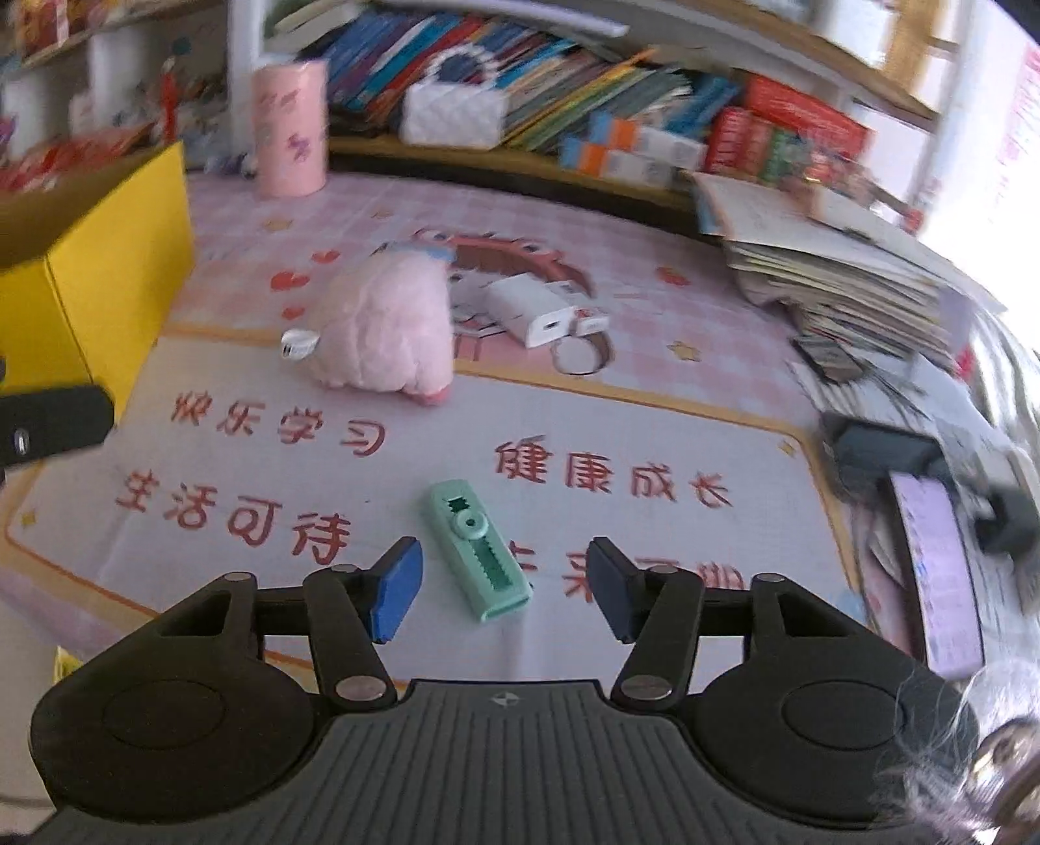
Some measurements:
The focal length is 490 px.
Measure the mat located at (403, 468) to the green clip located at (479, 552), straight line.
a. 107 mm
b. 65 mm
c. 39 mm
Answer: b
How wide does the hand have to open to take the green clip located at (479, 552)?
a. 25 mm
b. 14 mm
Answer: a
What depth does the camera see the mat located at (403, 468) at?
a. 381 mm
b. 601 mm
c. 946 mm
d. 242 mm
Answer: d
